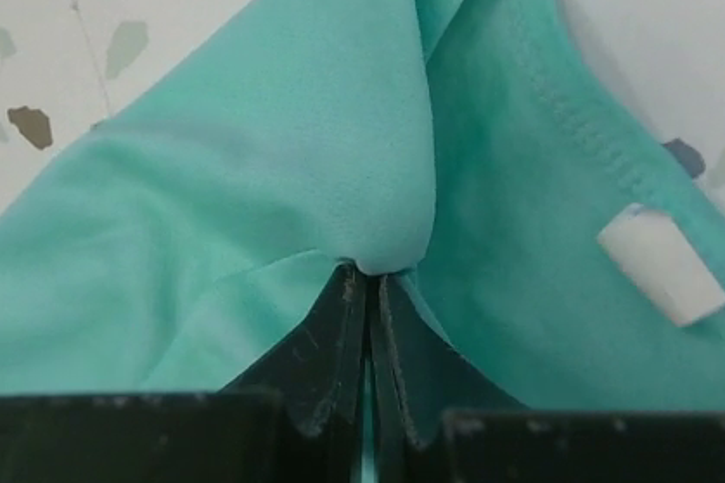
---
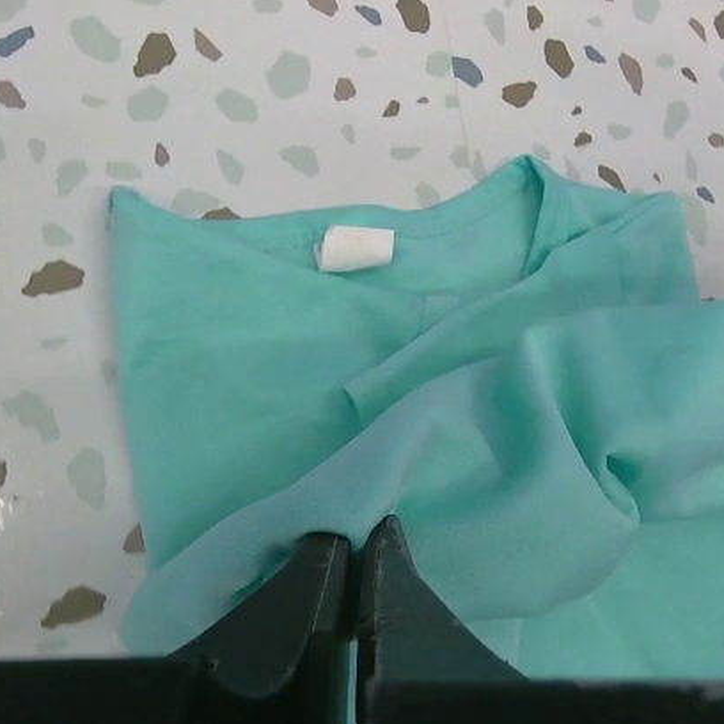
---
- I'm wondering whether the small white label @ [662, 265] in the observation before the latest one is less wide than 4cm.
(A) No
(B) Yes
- (B)
